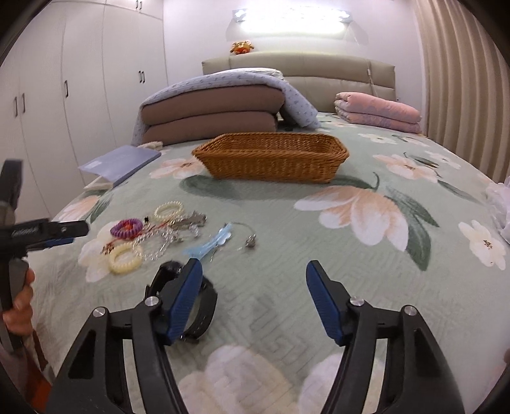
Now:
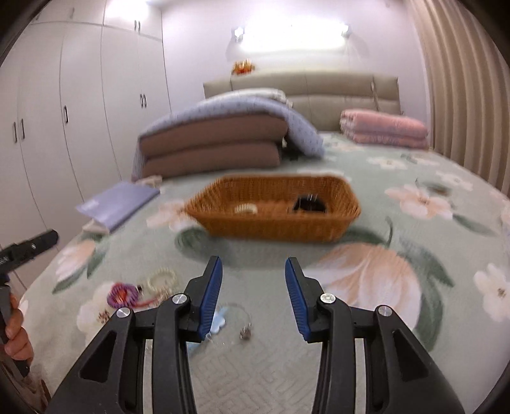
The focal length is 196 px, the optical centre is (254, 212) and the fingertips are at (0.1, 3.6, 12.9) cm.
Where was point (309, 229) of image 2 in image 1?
[304, 168]
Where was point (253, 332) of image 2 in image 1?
[258, 242]
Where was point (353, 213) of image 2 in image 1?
[342, 153]
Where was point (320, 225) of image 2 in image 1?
[314, 163]
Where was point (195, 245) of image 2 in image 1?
[199, 186]
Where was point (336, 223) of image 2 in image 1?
[328, 160]
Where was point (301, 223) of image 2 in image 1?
[297, 159]
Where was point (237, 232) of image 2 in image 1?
[240, 173]
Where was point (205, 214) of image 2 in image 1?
[211, 154]
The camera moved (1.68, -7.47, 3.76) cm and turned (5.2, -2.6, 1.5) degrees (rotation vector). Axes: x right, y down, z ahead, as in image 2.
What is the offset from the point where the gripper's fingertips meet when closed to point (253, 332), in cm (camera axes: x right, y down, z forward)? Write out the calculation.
Match in image 1: (258, 242)
Lens distortion: too large to triangulate
Depth ≈ 18.3 cm
Right of the camera ≈ 0.0 cm
Down from the camera ≈ 13.0 cm
Offset = (right, down, depth) - fingertips = (0.0, 13.0, 18.3) - (0.1, 3.6, 12.9) = (-0.1, 9.4, 5.4) cm
Between the fingers? no
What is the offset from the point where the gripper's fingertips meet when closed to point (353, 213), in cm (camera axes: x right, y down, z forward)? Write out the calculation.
Match in image 1: (342, 153)
Lens distortion: too large to triangulate
Depth ≈ 25.4 cm
Right of the camera ≈ 14.0 cm
Down from the camera ≈ 0.2 cm
Offset = (right, down, depth) - fingertips = (14.0, 0.2, 25.4) - (0.1, 3.6, 12.9) = (13.9, -3.4, 12.5) cm
Between the fingers? no
